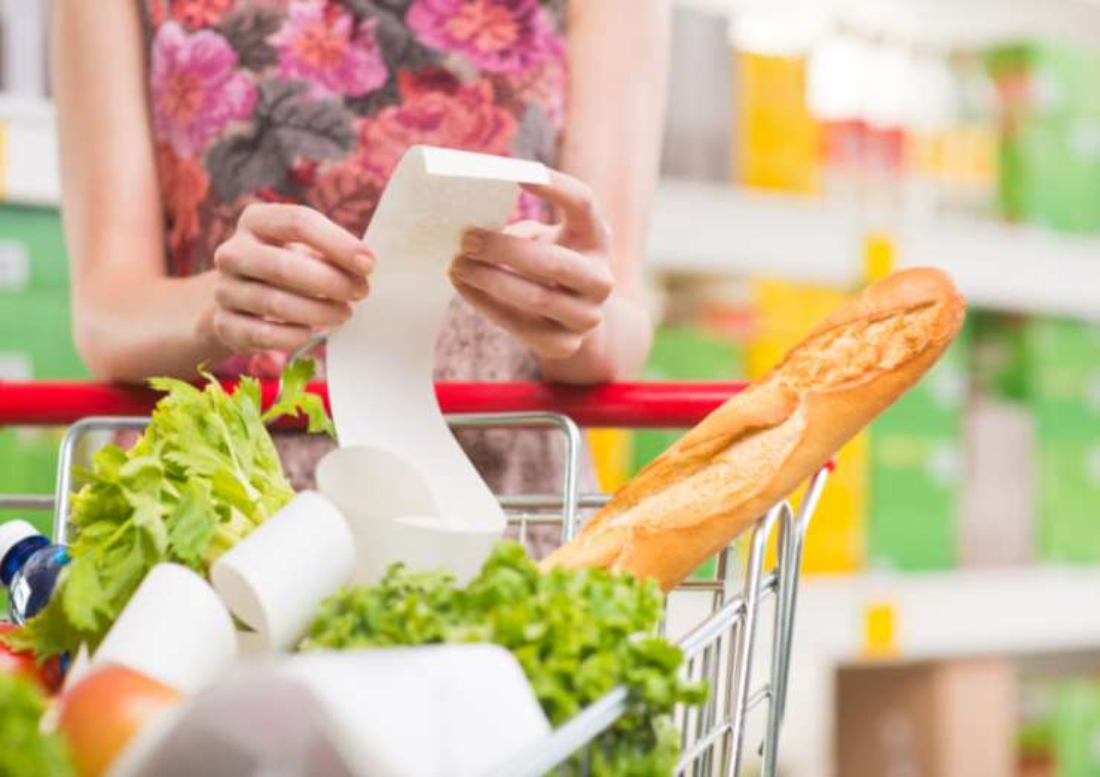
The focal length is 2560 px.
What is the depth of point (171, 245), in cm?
212.7
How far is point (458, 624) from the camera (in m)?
1.218
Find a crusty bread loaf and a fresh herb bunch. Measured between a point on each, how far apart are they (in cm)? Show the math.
Crusty bread loaf: pixel (772, 433), depth ≈ 143.1 cm
Fresh herb bunch: pixel (170, 499), depth ≈ 135.8 cm
Difference across the image ≈ 32.8 cm
Depth difference = 143.1 − 135.8 = 7.3 cm
Total distance = √(difference across the image² + depth difference²) = √(32.8² + 7.3²) = 33.6 cm
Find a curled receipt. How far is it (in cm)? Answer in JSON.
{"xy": [408, 351], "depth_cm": 149.2}
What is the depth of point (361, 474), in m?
1.403
